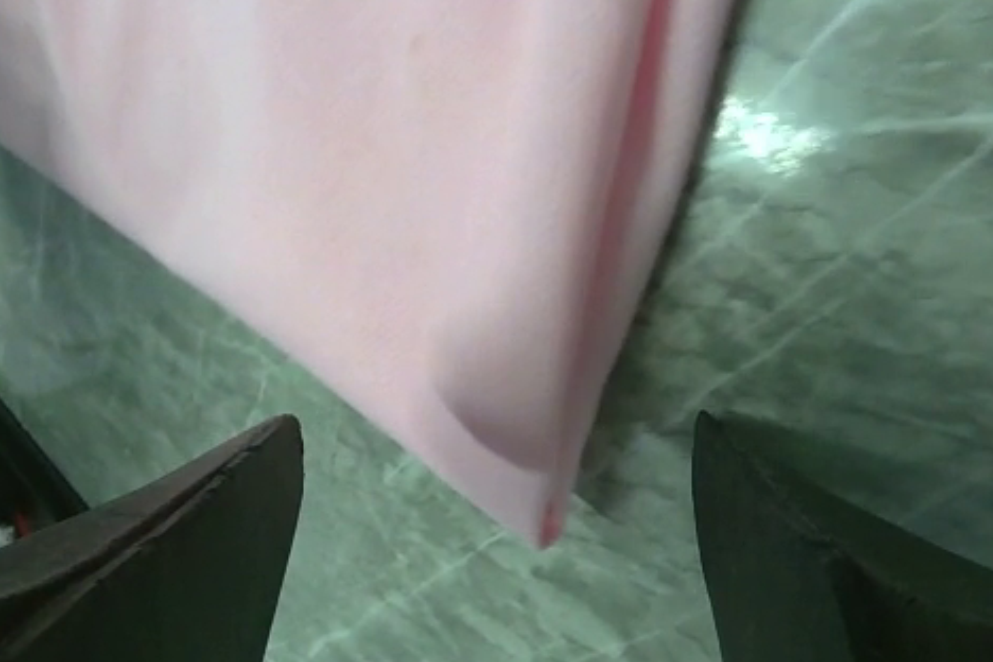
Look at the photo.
After going 2.4 cm forward, am I still short of the pink cloth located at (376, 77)? Return JSON. Answer: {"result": true}
Lateral shift needed to align the end effector with the pink cloth (cm)? No need to be exact. Return JSON. Count left as positive. Answer: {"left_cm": 2}
